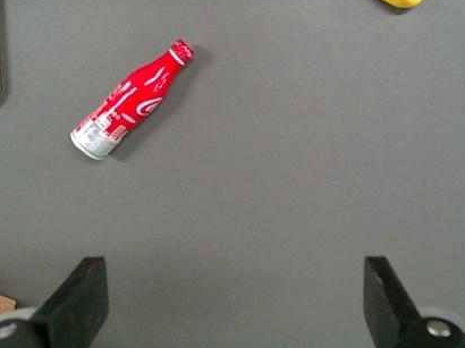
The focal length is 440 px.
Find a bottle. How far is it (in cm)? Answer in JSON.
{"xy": [141, 92], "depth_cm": 55.1}
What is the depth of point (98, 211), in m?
0.599
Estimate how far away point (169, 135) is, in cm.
59.8
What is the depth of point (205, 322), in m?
0.603
